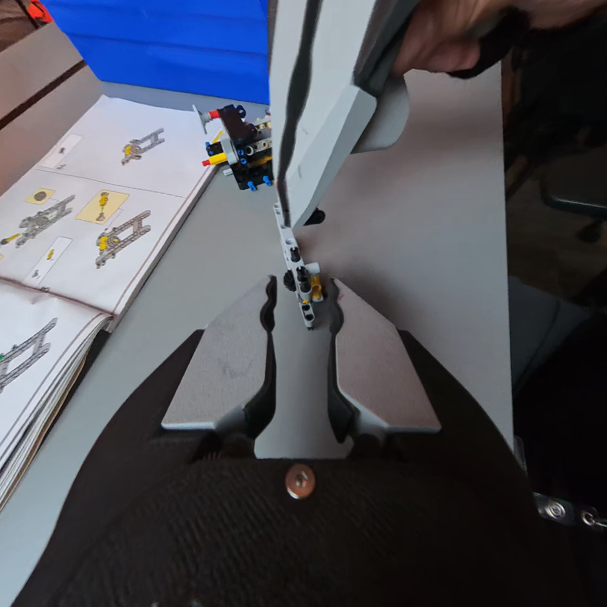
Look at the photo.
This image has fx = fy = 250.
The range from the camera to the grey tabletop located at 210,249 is 223 mm.
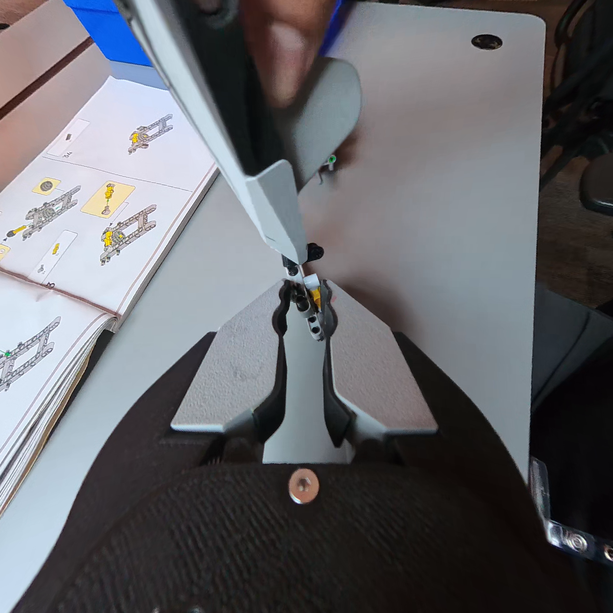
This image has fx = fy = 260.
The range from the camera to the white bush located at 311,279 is 144 mm.
